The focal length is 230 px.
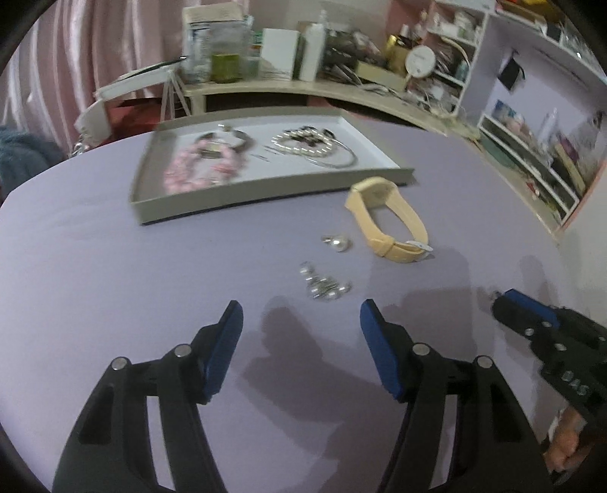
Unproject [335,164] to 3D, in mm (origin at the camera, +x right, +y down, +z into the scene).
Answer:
(38, -98, 262)

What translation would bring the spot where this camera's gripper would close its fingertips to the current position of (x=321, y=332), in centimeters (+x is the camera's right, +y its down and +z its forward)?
(1.2, 1.8, 1.0)

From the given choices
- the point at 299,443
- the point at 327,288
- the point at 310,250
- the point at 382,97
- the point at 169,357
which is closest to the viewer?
the point at 169,357

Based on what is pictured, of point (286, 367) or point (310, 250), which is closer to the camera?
point (286, 367)

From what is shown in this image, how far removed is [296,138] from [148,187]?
0.199 metres

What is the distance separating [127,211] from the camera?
0.179 m

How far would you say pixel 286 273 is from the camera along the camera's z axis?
16.4 cm

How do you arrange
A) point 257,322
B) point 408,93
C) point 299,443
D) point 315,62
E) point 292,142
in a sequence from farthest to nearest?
point 408,93, point 315,62, point 292,142, point 257,322, point 299,443

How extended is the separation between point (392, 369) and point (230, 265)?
0.128 m

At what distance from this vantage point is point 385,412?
10.9 centimetres

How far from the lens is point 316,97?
24.77 inches

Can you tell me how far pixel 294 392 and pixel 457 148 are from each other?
587mm

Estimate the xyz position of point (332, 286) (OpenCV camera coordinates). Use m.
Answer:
(0.021, 0.027, 0.161)

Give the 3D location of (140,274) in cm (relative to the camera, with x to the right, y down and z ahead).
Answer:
(-12.1, 2.0, 14.3)

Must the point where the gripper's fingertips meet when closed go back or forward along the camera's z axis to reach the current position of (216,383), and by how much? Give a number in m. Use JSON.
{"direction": "back", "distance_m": 0.063}

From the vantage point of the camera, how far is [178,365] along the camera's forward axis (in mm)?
63

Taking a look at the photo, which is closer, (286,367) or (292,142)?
(286,367)

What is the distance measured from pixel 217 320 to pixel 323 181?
149mm

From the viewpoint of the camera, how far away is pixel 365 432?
101 millimetres

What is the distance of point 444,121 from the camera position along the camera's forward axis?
0.651m

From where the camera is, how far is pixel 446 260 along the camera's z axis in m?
0.195

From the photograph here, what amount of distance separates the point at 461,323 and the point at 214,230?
0.714ft

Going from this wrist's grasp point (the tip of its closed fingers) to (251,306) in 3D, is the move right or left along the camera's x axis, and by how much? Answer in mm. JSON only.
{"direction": "left", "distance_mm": 33}

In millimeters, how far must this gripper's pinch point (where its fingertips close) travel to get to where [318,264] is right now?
49

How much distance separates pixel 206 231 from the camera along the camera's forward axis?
0.177 metres

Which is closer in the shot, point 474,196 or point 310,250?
point 310,250

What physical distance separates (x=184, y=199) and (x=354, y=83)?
0.868 metres
